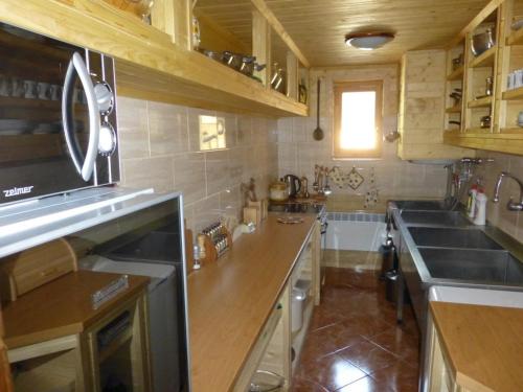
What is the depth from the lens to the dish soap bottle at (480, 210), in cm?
277.3
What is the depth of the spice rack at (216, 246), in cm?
215.8
